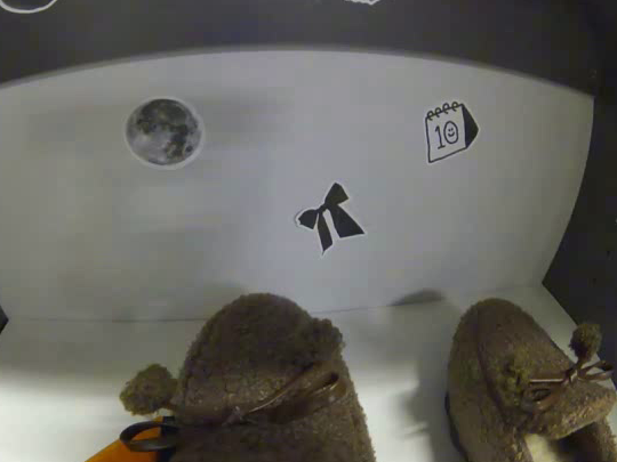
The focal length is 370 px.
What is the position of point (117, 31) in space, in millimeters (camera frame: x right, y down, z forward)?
(-82, -114, 136)

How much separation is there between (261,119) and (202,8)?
0.072 metres

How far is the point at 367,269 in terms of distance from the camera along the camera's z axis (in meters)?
0.256

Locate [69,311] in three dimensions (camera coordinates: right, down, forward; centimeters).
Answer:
(-17.3, 7.0, 22.1)

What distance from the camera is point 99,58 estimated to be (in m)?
0.141

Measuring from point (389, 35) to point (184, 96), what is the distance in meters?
0.118

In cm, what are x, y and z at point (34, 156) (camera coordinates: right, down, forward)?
(-14.7, -5.1, 15.7)

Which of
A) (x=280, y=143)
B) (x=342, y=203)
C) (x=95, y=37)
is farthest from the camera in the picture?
(x=342, y=203)

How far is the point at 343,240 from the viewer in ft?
0.777

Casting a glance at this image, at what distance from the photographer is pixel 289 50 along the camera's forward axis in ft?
0.541

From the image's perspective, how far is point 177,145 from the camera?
17.8 centimetres

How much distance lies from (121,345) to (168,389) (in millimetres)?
128

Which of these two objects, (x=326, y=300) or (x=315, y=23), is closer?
(x=315, y=23)

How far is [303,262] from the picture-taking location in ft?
0.785

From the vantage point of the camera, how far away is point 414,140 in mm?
209

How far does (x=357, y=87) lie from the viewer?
0.184m

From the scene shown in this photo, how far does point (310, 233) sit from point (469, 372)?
13.5 centimetres

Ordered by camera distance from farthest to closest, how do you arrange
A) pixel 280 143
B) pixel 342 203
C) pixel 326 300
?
pixel 326 300 → pixel 342 203 → pixel 280 143

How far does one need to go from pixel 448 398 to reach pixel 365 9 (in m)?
0.247

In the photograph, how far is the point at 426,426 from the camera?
0.189 meters

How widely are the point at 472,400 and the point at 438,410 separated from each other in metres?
0.049

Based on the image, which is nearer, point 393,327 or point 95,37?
point 95,37

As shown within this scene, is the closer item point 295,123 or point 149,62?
point 149,62
